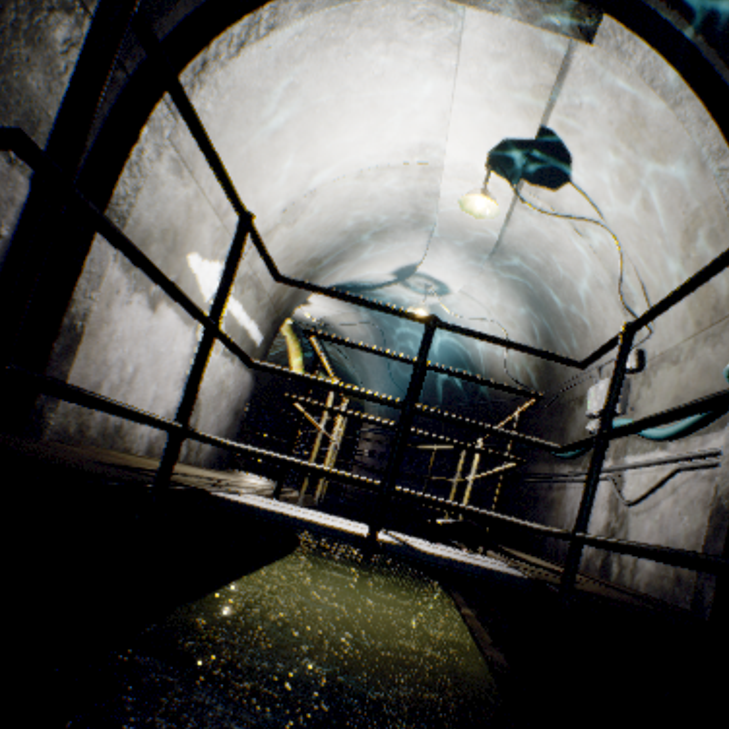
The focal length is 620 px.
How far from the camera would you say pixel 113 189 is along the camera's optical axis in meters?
4.10

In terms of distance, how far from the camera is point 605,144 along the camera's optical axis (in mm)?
5483

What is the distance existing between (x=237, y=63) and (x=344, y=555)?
838cm

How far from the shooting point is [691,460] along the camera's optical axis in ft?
14.9

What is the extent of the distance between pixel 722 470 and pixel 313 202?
515cm

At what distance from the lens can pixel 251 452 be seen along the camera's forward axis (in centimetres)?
340

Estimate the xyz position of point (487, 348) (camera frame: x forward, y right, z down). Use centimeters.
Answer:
(1107, 224, -26)

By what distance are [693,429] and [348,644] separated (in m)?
3.21

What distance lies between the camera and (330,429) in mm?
25602

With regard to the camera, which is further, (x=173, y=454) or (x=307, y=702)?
(x=307, y=702)

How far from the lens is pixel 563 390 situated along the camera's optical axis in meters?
8.76

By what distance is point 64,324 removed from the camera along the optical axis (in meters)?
3.97

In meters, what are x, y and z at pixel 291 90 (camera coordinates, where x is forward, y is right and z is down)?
(5.51, -0.55, -2.18)

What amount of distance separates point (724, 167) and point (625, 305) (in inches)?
82.1

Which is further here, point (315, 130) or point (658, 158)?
point (315, 130)

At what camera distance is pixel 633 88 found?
15.7 feet

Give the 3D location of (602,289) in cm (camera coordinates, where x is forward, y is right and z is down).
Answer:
(697, 273, -84)

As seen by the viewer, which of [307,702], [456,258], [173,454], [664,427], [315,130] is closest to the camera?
[173,454]

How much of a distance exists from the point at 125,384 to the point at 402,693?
327 centimetres

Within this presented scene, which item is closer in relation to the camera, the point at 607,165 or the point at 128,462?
the point at 128,462

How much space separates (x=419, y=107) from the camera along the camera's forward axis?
20.2ft

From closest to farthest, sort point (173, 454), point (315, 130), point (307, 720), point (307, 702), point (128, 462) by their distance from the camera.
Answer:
point (173, 454)
point (307, 720)
point (307, 702)
point (128, 462)
point (315, 130)

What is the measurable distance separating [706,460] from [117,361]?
451cm
